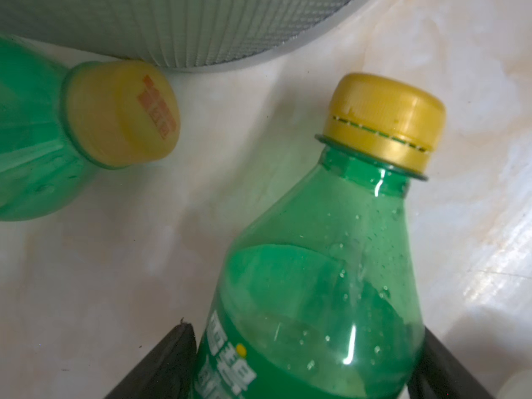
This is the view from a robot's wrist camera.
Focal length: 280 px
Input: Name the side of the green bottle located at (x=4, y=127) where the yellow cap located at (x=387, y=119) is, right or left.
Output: right
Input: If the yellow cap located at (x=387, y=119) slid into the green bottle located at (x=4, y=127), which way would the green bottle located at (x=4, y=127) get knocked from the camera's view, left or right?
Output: left
